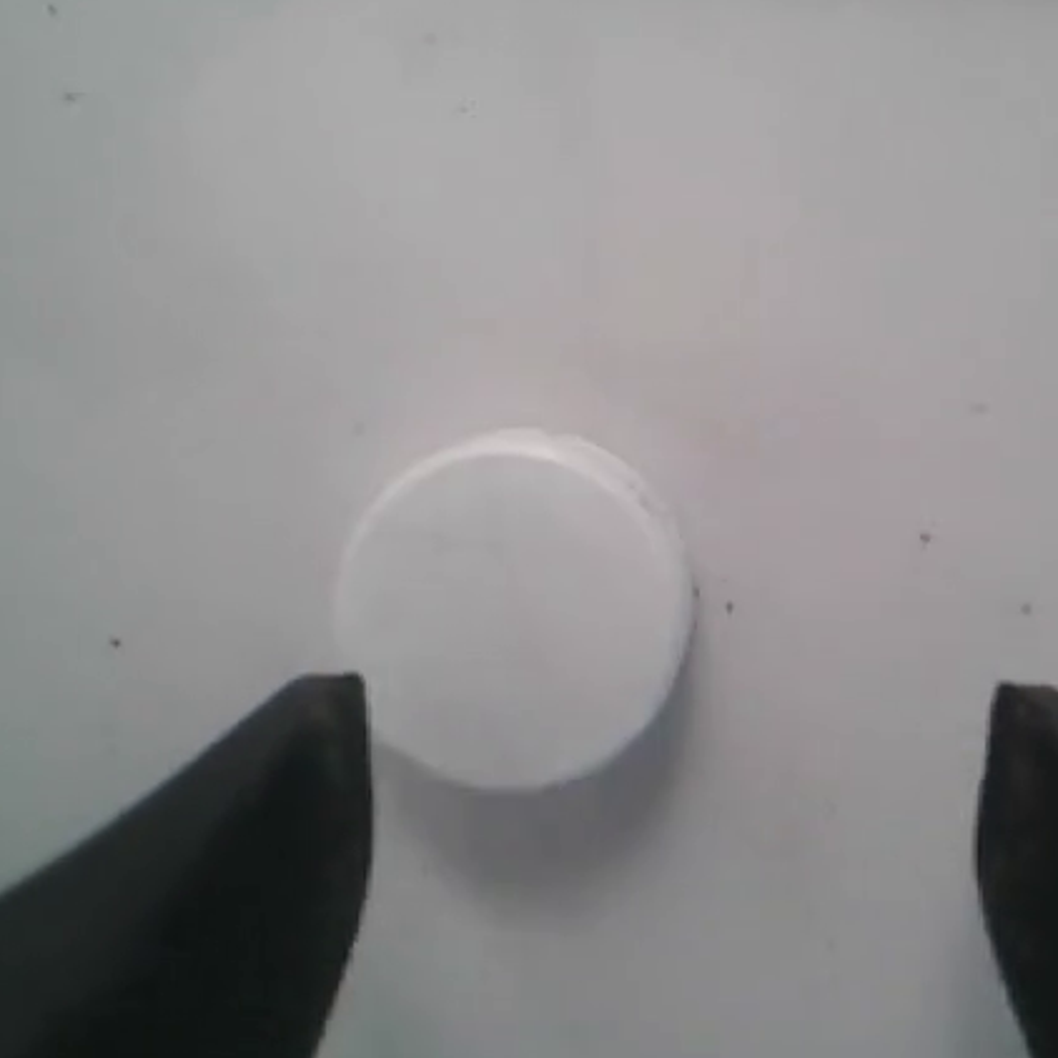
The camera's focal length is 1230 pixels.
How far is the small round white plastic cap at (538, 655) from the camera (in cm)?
15.2
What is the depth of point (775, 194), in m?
0.16
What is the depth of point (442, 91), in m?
0.16
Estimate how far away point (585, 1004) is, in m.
0.16
